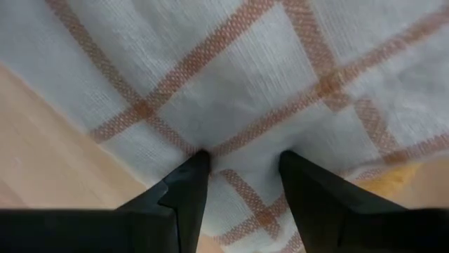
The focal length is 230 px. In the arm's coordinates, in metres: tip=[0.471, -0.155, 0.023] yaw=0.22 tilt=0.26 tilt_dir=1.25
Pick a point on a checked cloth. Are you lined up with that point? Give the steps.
Checked cloth: at (238, 143)
Going straight down, the gripper lands at: (245, 165)
Error right in the picture ≈ -0.004 m
Error up in the picture ≈ 0.011 m
Picture right, in the arm's axes = (cos(yaw), sin(yaw)) = (cos(0.22), sin(0.22)) = (0.976, 0.218)
Picture up, in the arm's axes = (-sin(yaw), cos(yaw)) = (-0.218, 0.976)
Move = error right * picture right + error up * picture up = -0.004 * (0.976, 0.218) + 0.011 * (-0.218, 0.976) = (-0.006, 0.010) m
New position = tip + move = (0.471, -0.155) + (-0.006, 0.010) = (0.465, -0.145) m
Length of the move = sqrt((-0.006)^2 + 0.010^2) = 0.012 m
Lined up (within 0.02 m)? 0.012 < 0.02, so yes
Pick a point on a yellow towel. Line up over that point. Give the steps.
Yellow towel: at (411, 175)
Going straight down, the gripper lands at: (245, 165)
Error right in the picture ≈ 0.073 m
Error up in the picture ≈ -0.003 m
Picture right, in the arm's axes = (cos(yaw), sin(yaw)) = (cos(0.22), sin(0.22)) = (0.976, 0.218)
Picture up, in the arm's axes = (-sin(yaw), cos(yaw)) = (-0.218, 0.976)
Move = error right * picture right + error up * picture up = 0.073 * (0.976, 0.218) + (-0.003) * (-0.218, 0.976) = (0.072, 0.013) m
New position = tip + move = (0.471, -0.155) + (0.072, 0.013) = (0.543, -0.142) m
Length of the move = sqrt(0.072^2 + 0.013^2) = 0.073 m
Lined up before the move (within 0.02 m)? 0.073 >= 0.02, so no
